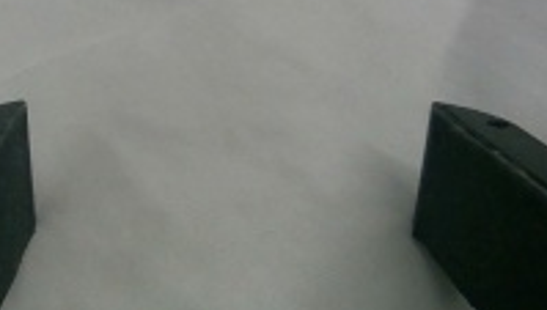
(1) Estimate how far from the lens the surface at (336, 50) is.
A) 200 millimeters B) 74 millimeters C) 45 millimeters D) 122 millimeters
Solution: D
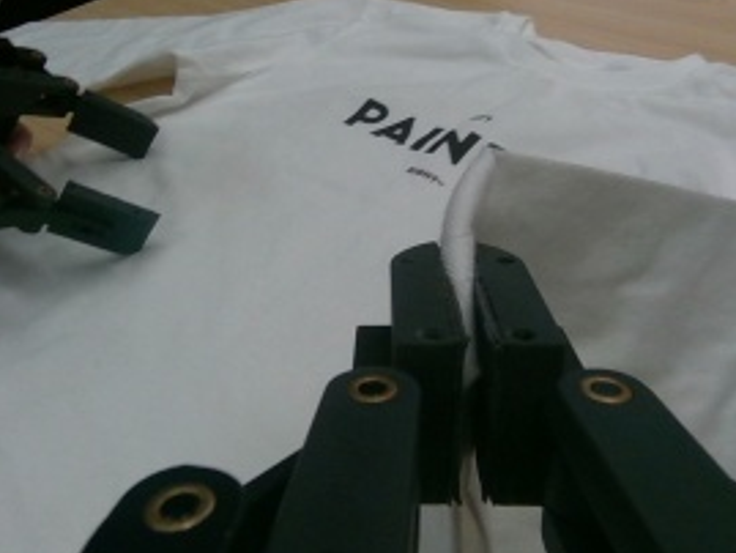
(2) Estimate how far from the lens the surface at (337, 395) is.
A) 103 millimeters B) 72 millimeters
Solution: B
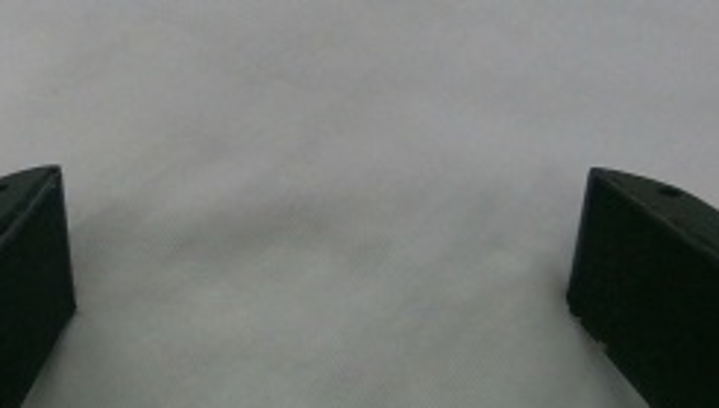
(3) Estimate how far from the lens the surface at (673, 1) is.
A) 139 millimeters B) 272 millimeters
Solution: A
